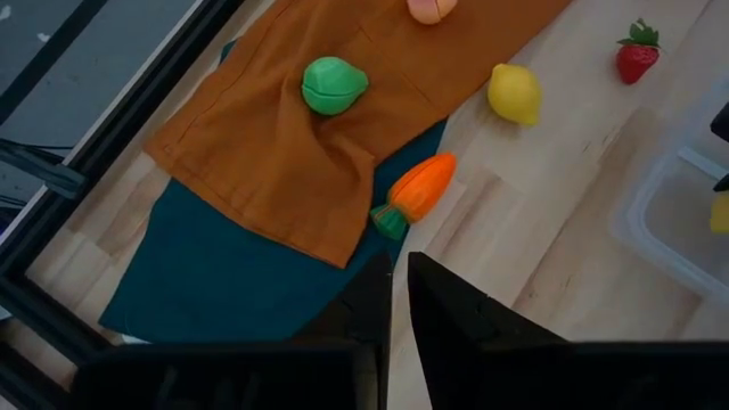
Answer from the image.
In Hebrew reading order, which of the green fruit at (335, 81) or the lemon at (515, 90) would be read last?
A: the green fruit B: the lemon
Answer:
A: the green fruit
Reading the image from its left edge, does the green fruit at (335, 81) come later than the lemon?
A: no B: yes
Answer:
A: no
